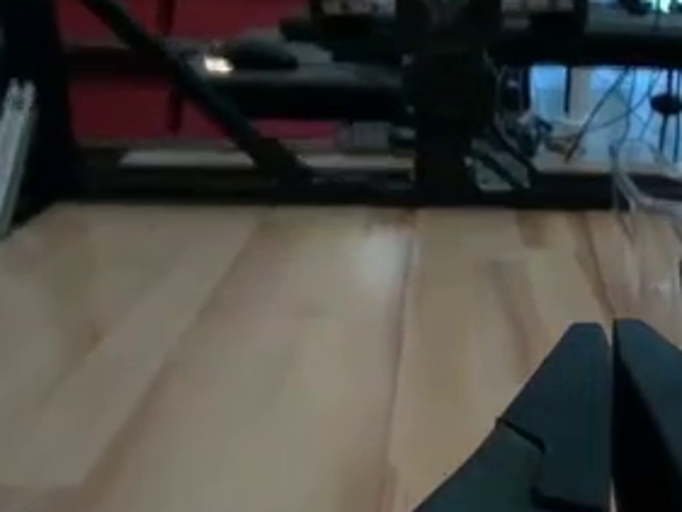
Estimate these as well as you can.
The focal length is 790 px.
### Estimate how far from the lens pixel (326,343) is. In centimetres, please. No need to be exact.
51 cm

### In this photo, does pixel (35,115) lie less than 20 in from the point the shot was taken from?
no

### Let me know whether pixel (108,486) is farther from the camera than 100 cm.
no

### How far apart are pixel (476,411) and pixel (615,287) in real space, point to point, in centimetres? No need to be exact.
19 cm

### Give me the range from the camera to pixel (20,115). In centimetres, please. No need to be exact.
74 cm

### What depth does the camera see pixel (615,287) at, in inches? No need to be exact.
22 in

